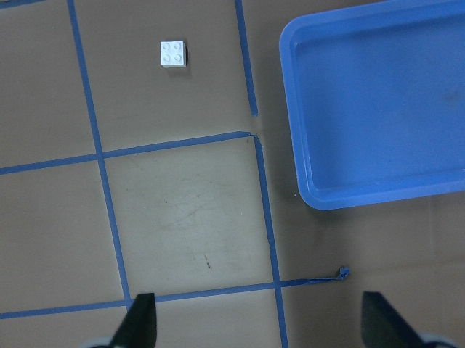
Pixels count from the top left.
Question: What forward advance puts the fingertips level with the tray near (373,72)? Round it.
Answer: roughly 34 cm

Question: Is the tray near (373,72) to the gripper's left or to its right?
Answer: right

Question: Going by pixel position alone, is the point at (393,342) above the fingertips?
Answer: no

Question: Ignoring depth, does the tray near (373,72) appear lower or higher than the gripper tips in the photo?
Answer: higher

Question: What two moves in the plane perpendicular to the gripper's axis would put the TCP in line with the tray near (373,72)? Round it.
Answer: right by 19 cm, then up by 17 cm

